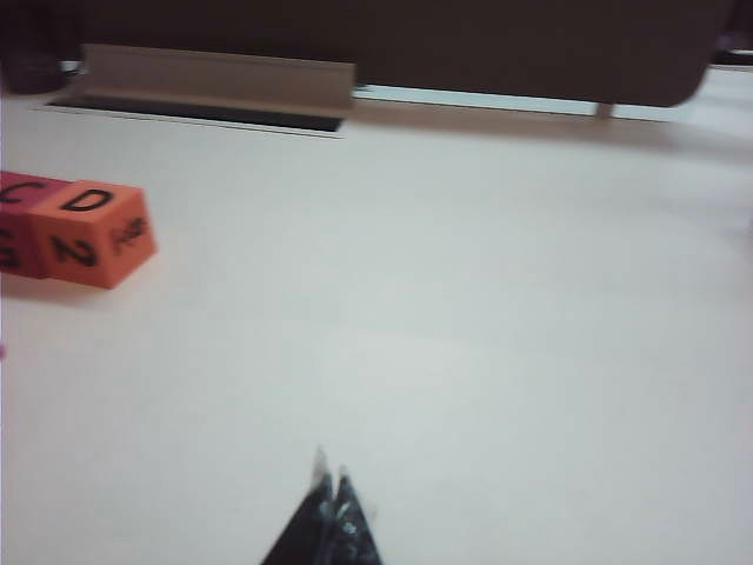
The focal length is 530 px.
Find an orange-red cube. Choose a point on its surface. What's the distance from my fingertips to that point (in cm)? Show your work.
Where the fingertips would meet: at (333, 489), depth: about 9.6 cm
Orange-red cube: at (94, 232), depth: about 33.4 cm
Ahead = object depth - fingertip depth = 33.4 - 9.6 = 23.8 cm
Right of the fingertips: about -17.1 cm
Down from the fingertips: about -6.7 cm
Distance = sqrt(ahead^2 + right^2 + down^2) = sqrt(23.8^2 + (-17.1)^2 + (-6.7)^2) = 30.1 cm
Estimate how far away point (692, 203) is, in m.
0.496
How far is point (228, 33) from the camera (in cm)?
69.7
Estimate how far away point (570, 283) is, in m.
0.383
